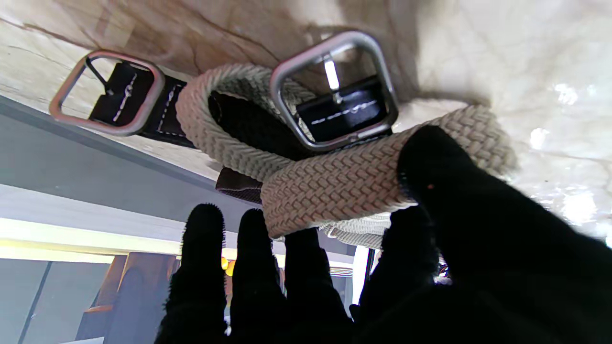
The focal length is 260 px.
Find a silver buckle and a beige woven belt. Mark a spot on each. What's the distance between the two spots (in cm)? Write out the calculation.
Silver buckle: at (130, 129), depth ≈ 12.0 cm
Beige woven belt: at (330, 191), depth ≈ 10.7 cm
Offset in the image plane ≈ 9.6 cm
Depth offset = 12.0 − 10.7 = 1.3 cm
Distance = √(offset in the image plane² + depth offset²) = √(9.6² + 1.3²) = 9.7 cm
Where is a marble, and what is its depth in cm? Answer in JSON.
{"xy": [513, 55], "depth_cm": 8.1}
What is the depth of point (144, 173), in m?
0.387
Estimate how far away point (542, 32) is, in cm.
7.2
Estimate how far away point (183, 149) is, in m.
0.310
